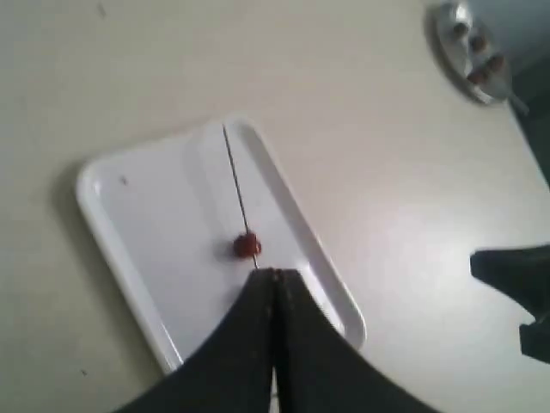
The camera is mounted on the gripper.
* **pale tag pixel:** Pale tag not found.
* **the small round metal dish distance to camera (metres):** 0.793
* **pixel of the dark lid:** Not in frame.
